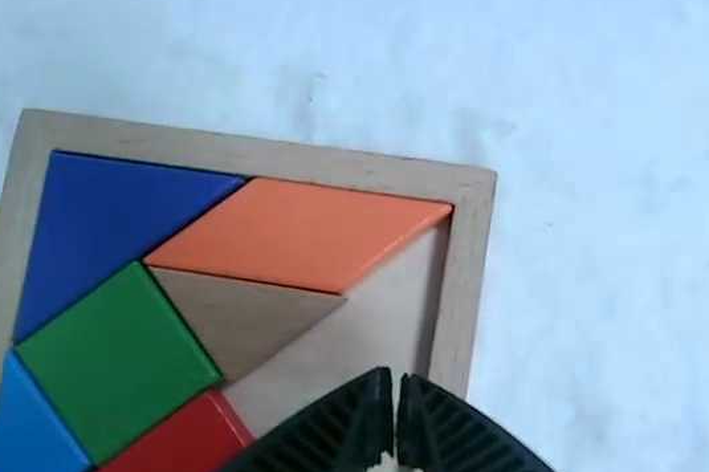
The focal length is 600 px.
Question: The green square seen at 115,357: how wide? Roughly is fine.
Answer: roughly 37 millimetres

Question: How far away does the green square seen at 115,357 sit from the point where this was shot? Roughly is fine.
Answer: roughly 147 millimetres

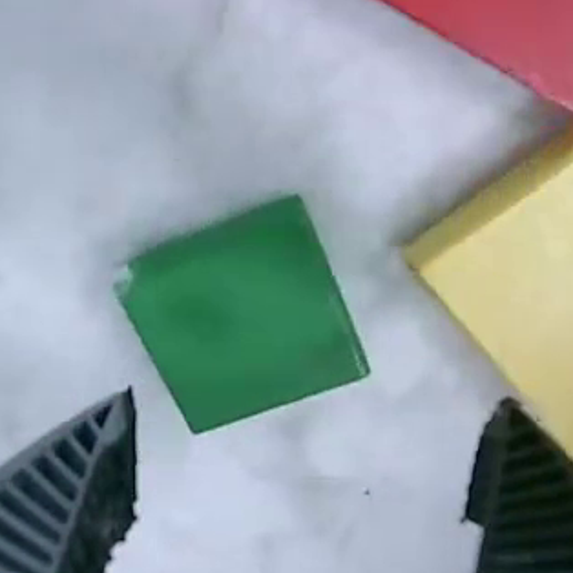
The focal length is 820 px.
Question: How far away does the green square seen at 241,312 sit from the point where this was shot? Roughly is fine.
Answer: roughly 140 millimetres

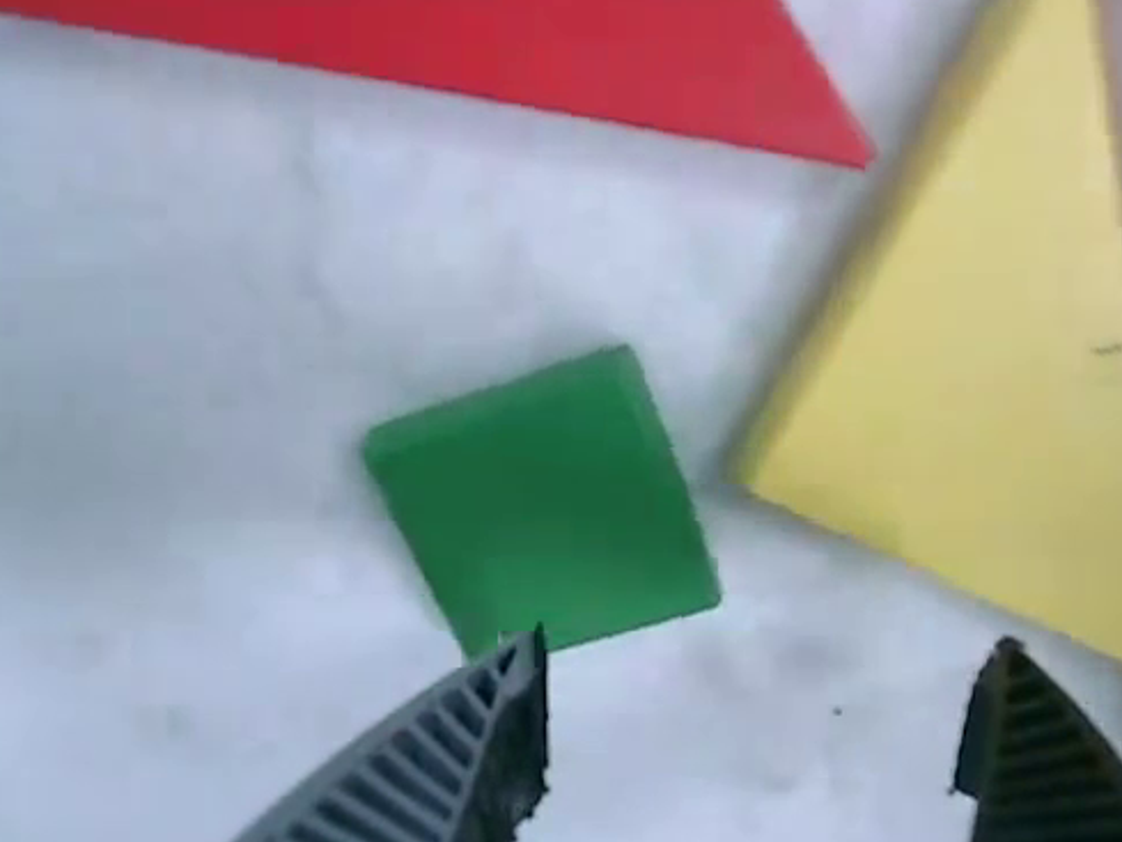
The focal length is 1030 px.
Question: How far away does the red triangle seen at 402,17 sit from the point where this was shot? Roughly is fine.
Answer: roughly 101 millimetres

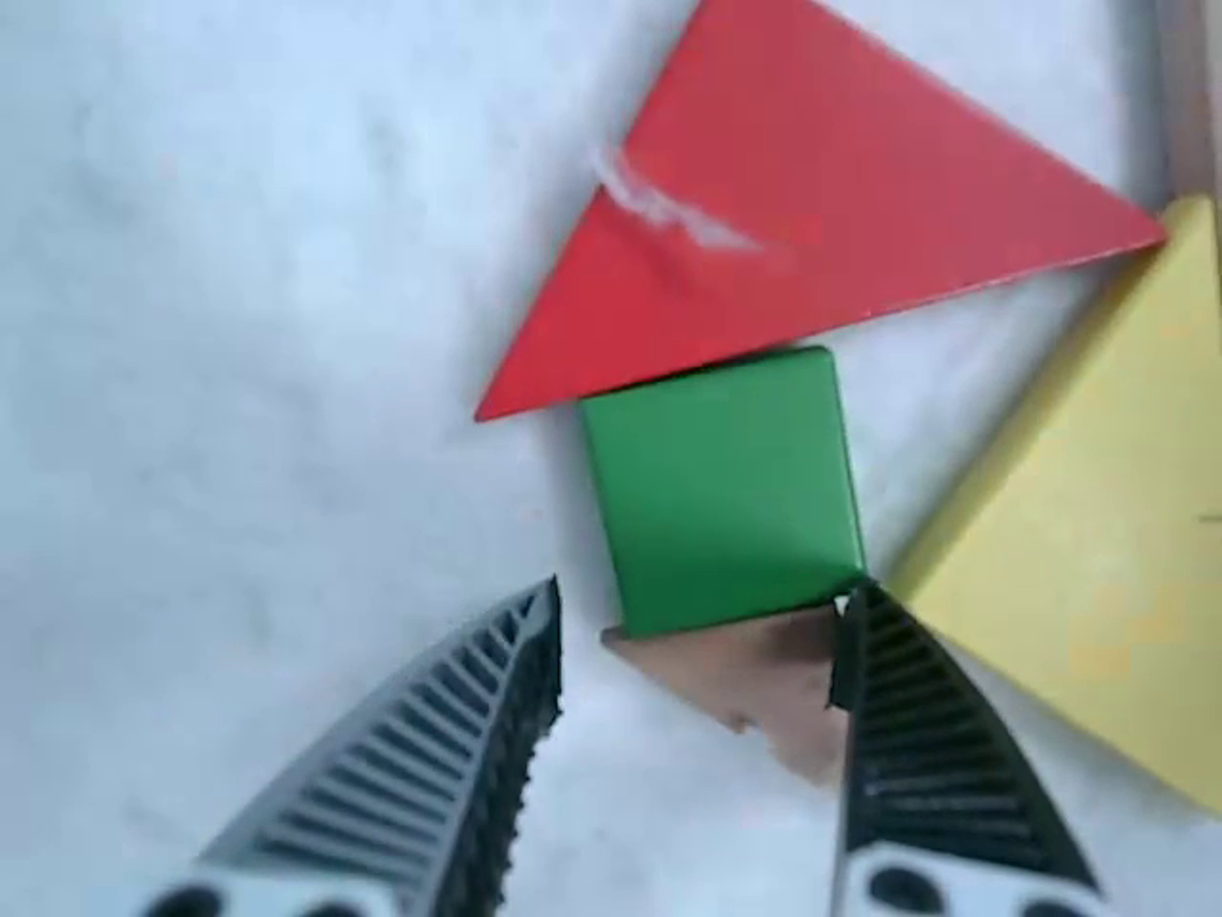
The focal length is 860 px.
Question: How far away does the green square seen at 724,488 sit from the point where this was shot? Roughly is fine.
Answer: roughly 118 millimetres

